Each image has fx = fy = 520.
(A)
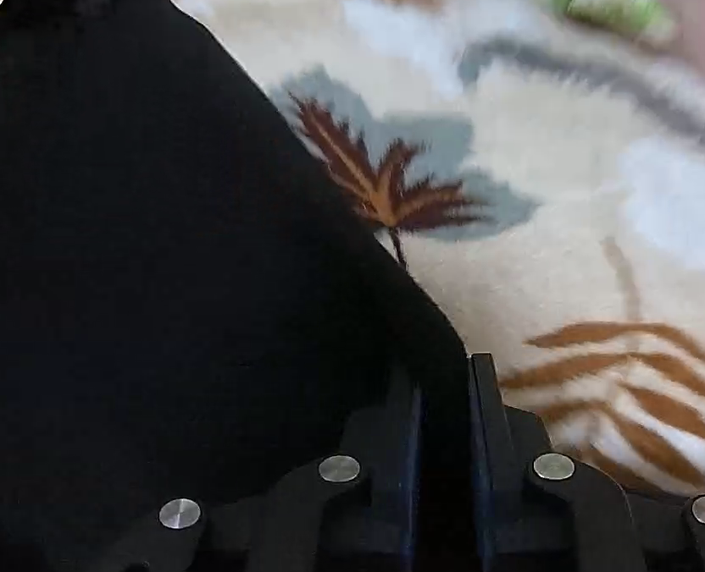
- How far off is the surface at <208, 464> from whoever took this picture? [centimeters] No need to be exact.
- 13 centimeters
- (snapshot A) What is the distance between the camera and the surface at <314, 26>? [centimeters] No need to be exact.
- 30 centimeters
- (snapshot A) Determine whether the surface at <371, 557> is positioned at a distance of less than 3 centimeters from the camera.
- no
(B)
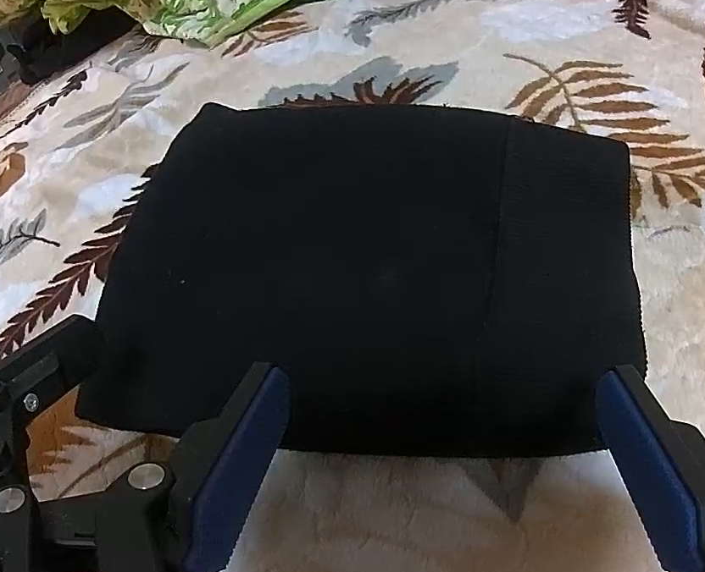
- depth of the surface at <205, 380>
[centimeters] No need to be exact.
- 18 centimeters
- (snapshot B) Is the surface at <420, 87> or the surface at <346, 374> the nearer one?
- the surface at <346, 374>
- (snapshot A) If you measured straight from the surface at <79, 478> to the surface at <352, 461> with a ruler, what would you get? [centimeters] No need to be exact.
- 9 centimeters
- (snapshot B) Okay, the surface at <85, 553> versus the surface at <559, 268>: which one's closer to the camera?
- the surface at <85, 553>
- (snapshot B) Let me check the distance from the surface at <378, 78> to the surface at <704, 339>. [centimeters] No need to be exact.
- 28 centimeters
